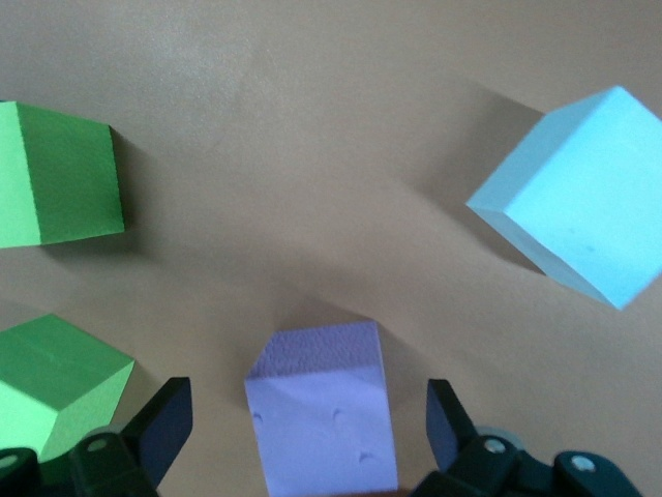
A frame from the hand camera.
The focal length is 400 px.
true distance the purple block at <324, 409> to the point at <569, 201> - 12.9 cm
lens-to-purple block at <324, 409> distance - 17.2 cm
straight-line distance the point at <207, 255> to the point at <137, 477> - 15.4 cm
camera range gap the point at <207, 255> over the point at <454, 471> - 13.6 cm
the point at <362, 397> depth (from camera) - 17.0 cm
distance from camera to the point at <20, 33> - 21.5 cm
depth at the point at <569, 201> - 15.1 cm
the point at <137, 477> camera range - 8.5 cm
